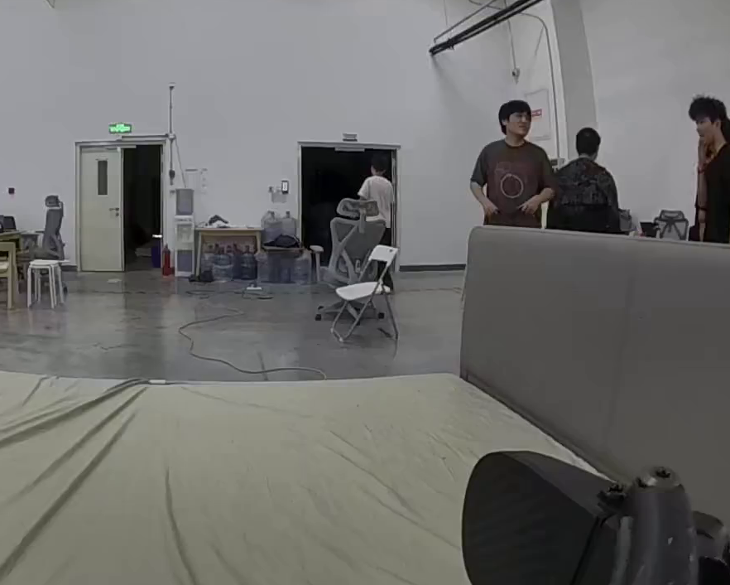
| the surface at (409, 535) range from camera | 0.82 m. |
| the surface at (274, 488) distance to camera | 0.93 m. |
| est. distance the surface at (573, 387) to the surface at (464, 210) | 6.45 m. |
| the surface at (93, 131) distance from viewpoint | 6.24 m. |
| true distance the surface at (93, 131) to the surface at (547, 77) | 7.78 m. |
